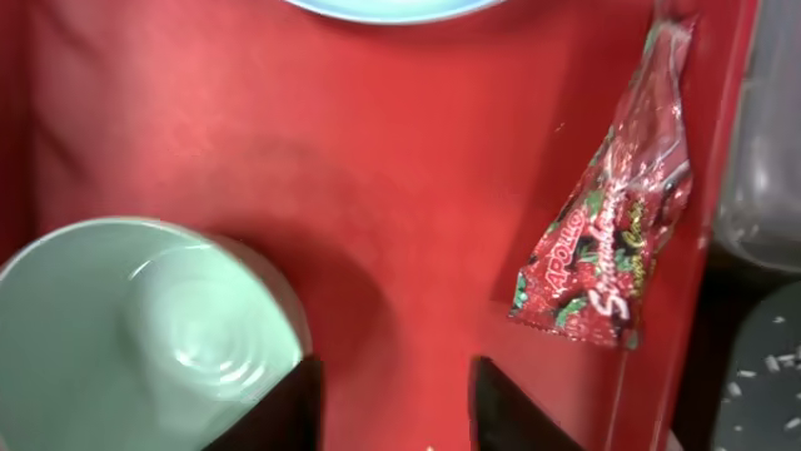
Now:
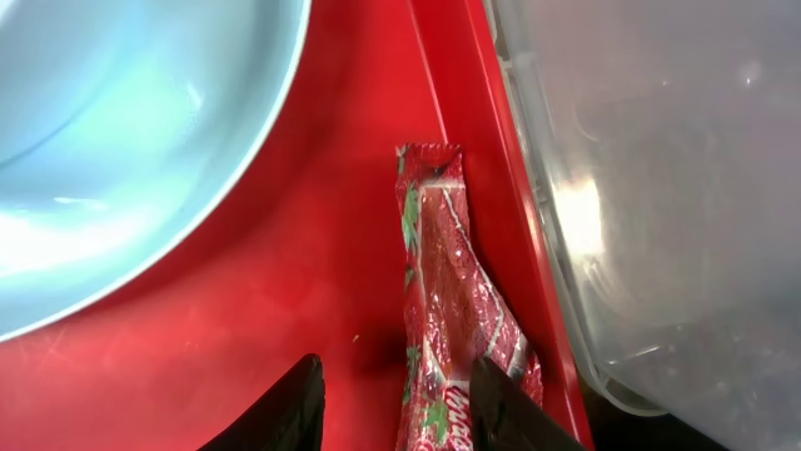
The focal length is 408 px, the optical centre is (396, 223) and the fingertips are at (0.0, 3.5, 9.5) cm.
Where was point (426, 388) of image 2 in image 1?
[596, 176]
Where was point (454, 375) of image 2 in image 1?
[624, 181]
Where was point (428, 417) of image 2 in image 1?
[589, 198]
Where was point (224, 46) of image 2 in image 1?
out of view
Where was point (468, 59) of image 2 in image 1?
out of view
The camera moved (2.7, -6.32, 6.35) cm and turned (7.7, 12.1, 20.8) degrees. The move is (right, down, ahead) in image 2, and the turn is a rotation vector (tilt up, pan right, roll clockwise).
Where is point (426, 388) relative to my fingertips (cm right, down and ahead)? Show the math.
Same point in image 1: (596, 176)
Lens distortion: small
With the camera's turn undone = (596, 176) rotated by (-7.7, -12.1, -20.8) degrees = (480, 184)
Shift in y = 184 − 388 = -204 px
Pixels from centre = 184 − 223 = -39 px
Depth = (focal length × move down − pixels from centre × move ahead) ÷ shift = (408 × (-6.32) − (-39) × 6.35) ÷ (-204) = (-2578.56 − (-247.65)) ÷ (-204) = -2330.91 ÷ (-204) = 11.4 cm
Right of the camera = (x − centre x) × depth ÷ focal length = (426 − 396) × 11.4 ÷ 408 = 0.8 cm
Down from the camera = (y − centre y) × depth ÷ focal length = (388 − 223) × 11.4 ÷ 408 = 4.6 cm
From the fingertips = (right, down, depth) − fingertips = (0.8, 4.6, 11.4) − (0.0, 3.5, 9.5) = (0.8, 1.1, 1.9) cm
Would the fingertips close on that exact spot? no
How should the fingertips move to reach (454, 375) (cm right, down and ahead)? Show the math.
Same point in image 1: (624, 181)
Lens distortion: small
With the camera's turn undone = (624, 181) rotated by (-7.7, -12.1, -20.8) degrees = (504, 180)
Shift in y = 180 − 375 = -195 px
Pixels from centre = 180 − 223 = -43 px
Depth = (focal length × move down − pixels from centre × move ahead) ÷ shift = (408 × (-6.32) − (-43) × 6.35) ÷ (-195) = (-2578.56 − (-273.05)) ÷ (-195) = -2305.51 ÷ (-195) = 11.8 cm
Right of the camera = (x − centre x) × depth ÷ focal length = (454 − 396) × 11.8 ÷ 408 = 1.7 cm
Down from the camera = (y − centre y) × depth ÷ focal length = (375 − 223) × 11.8 ÷ 408 = 4.4 cm
From the fingertips = (right, down, depth) − fingertips = (1.7, 4.4, 11.8) − (0.0, 3.5, 9.5) = (1.7, 0.9, 2.3) cm
Would the fingertips close on that exact spot? no
